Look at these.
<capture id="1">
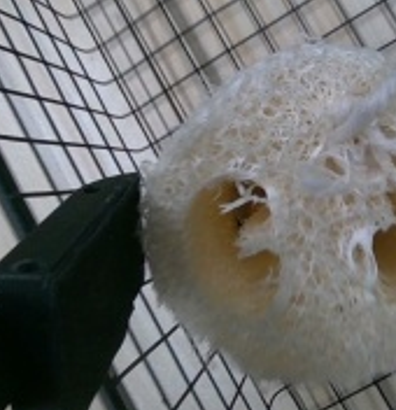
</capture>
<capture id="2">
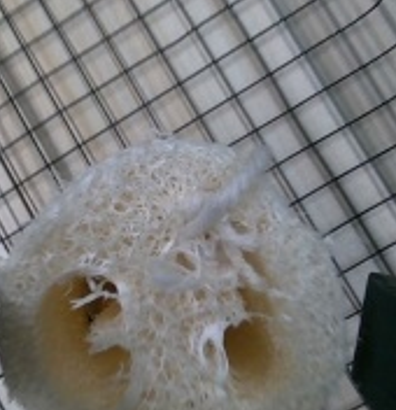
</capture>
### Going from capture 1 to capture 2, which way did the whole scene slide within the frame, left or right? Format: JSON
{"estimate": "left"}

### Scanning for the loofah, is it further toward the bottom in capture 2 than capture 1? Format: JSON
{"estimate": "yes"}

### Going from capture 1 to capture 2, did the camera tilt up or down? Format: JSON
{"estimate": "up"}

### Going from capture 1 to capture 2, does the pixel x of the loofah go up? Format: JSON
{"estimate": "no"}

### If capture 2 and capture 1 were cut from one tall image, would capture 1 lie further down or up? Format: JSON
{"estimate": "down"}

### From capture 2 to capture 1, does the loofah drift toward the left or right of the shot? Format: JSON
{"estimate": "right"}

